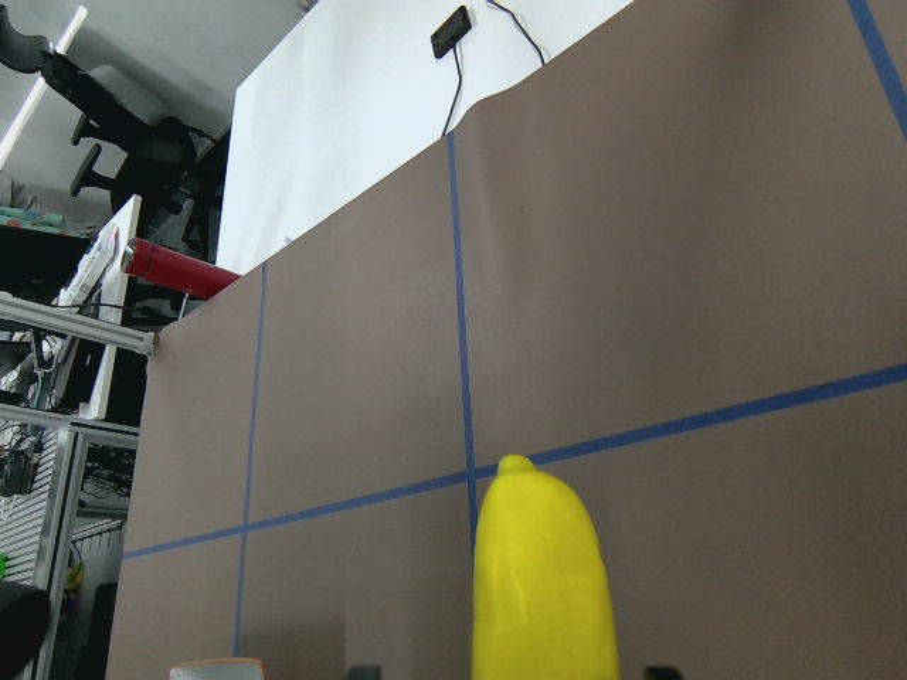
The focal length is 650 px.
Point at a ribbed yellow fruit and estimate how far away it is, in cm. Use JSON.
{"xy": [543, 624], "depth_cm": 16.6}
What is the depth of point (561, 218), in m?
0.609
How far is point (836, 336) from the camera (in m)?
0.419
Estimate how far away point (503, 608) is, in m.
0.170
